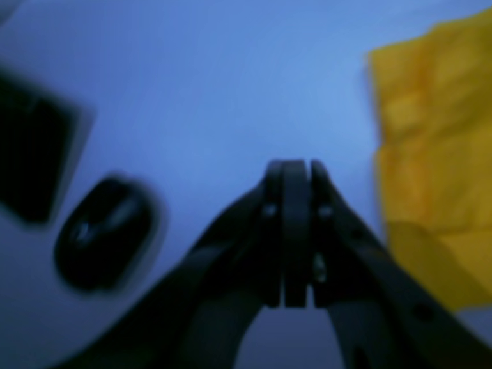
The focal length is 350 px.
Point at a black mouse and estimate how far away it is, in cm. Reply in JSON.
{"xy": [108, 225], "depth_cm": 27.0}
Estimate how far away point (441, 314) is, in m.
0.065
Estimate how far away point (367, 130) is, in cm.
20.9
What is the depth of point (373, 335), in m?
0.073
